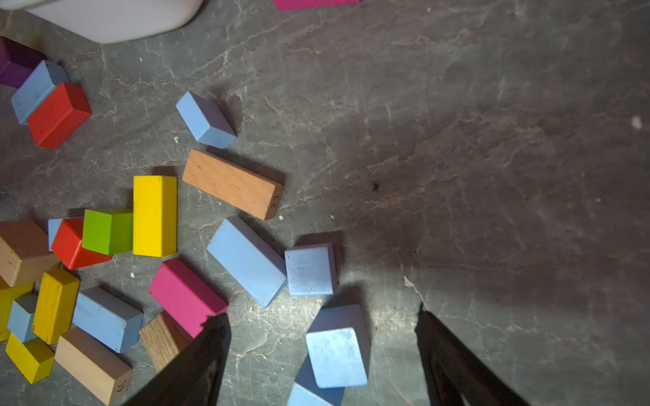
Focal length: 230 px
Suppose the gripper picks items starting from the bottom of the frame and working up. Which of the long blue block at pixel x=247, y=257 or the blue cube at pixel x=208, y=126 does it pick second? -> The blue cube.
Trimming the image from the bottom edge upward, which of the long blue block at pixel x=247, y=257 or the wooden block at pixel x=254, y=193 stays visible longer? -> The wooden block.
